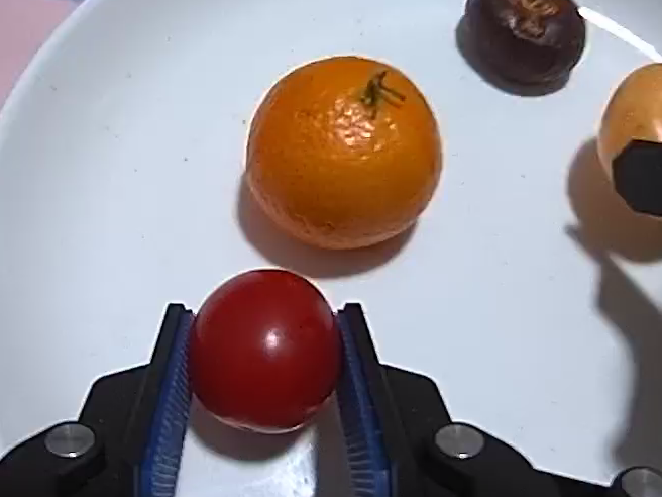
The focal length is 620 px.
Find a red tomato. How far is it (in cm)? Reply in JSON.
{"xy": [261, 356], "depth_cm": 10.4}
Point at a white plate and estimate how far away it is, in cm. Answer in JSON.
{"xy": [105, 205], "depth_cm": 15.2}
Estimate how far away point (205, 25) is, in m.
0.187
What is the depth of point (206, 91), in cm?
18.0
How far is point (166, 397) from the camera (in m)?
0.094
